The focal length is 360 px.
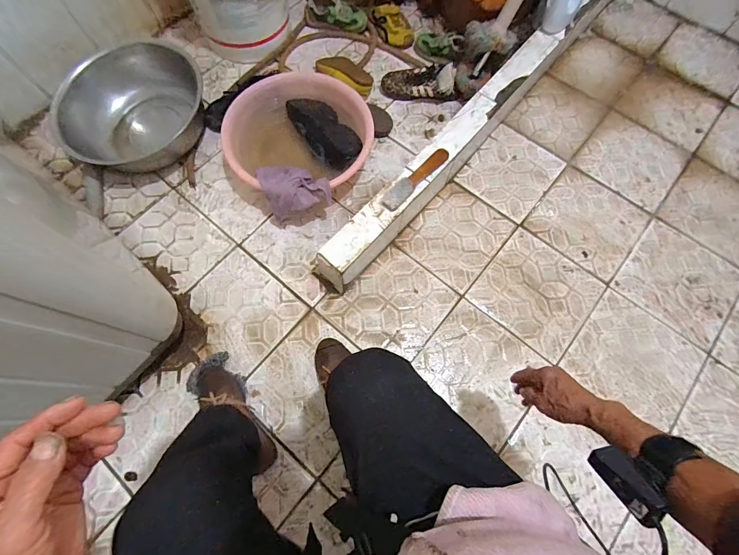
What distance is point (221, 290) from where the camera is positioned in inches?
33.28

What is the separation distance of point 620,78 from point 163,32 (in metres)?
1.363

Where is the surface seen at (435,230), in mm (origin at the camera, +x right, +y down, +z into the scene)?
(166, -120, 909)

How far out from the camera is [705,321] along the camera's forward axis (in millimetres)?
829

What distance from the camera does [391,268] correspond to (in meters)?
0.871

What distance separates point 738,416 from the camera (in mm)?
766

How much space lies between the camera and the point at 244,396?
0.762 meters

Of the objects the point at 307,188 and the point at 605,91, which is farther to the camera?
the point at 605,91

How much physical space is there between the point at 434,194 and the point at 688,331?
2.180ft

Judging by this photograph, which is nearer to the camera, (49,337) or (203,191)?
(49,337)

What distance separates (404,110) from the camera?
1021mm

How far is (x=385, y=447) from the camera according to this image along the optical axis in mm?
391

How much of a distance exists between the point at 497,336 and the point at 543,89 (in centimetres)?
75.1

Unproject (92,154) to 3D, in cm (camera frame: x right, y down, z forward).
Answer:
(-72.1, -31.9, 92.0)

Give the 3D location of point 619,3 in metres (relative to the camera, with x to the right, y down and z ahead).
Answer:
(0.785, -0.862, 1.139)

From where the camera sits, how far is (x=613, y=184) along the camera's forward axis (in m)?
0.943

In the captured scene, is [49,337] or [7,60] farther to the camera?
[7,60]

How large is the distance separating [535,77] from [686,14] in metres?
0.552

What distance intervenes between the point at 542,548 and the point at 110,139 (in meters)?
1.210

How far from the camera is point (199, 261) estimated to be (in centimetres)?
86.8

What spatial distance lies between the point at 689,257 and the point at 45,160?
166.0cm

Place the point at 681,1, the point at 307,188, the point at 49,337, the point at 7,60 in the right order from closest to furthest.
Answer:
the point at 49,337, the point at 307,188, the point at 7,60, the point at 681,1

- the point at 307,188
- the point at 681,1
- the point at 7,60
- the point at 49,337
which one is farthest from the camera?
the point at 681,1
